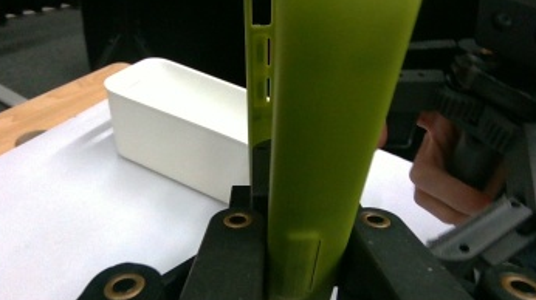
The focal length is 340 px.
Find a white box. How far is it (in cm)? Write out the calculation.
Location: (197, 98)
Opposite edges: (159, 172), (202, 73)
Size in the image = √((202 − 159)² + (172 − 73)²) = 108 px
True size ≈ 12.6 cm
Depth = focal length × true size ÷ size in the image = 340 × 12.6 ÷ 108 = 39.7 cm
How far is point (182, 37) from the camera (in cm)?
128.7
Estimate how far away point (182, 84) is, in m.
0.410
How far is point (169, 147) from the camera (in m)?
0.351
